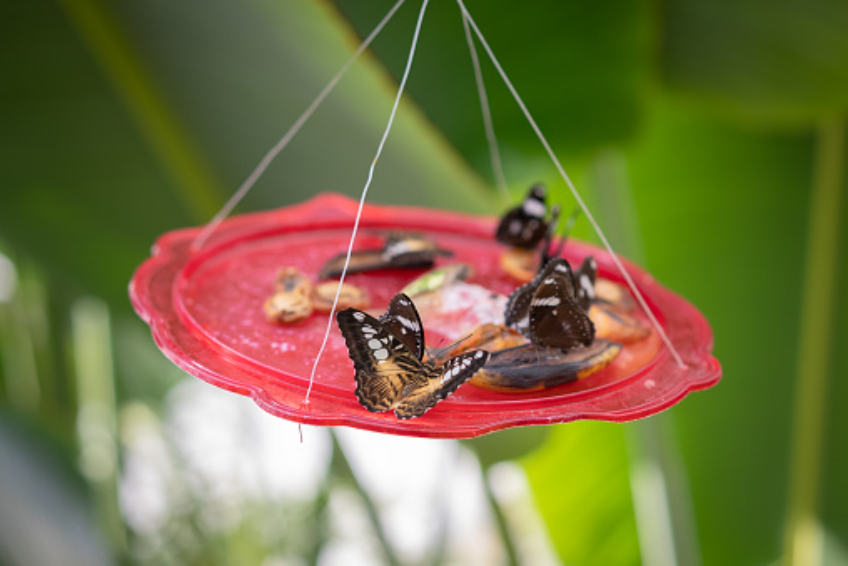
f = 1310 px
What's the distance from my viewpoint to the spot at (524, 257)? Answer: 86.3 cm from the camera.
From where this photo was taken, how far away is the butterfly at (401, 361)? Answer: 64.8 cm from the camera.
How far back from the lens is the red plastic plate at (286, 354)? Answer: Roughly 70.9 cm from the viewpoint.
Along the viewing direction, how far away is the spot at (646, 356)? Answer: 73.8 cm.
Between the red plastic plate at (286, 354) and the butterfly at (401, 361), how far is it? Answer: 8.8 cm
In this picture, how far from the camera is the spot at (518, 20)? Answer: Around 104.1 cm.
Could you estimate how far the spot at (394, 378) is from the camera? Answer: Depth: 64.0 cm.
